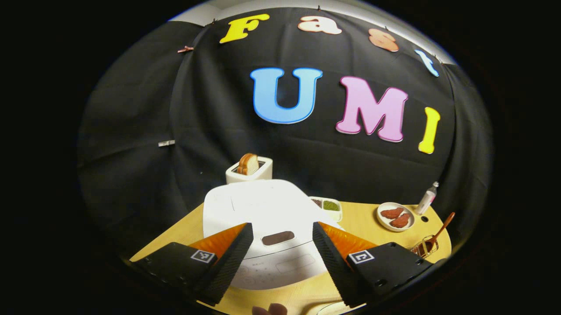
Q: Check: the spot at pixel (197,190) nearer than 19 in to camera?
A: No.
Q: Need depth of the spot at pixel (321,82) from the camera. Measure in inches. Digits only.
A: 19.6
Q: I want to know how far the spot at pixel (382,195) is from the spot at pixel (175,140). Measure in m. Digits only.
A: 1.242
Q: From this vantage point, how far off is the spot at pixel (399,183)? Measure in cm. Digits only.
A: 55.6
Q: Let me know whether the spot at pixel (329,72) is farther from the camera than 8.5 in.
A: Yes.
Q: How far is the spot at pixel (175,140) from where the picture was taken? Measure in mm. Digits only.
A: 658
